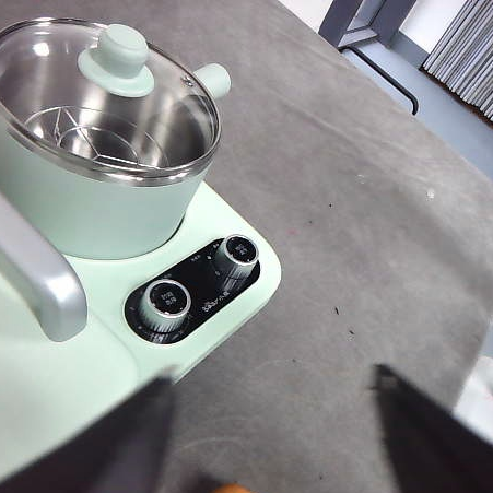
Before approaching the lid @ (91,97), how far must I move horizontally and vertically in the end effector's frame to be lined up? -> Go 13.3 cm left and 5.7 cm up.
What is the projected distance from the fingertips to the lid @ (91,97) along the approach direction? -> The lid @ (91,97) is 27.0 cm ahead.
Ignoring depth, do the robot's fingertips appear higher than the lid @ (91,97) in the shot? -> No.
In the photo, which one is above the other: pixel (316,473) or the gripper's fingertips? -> In the photo, the gripper's fingertips are above pixel (316,473).
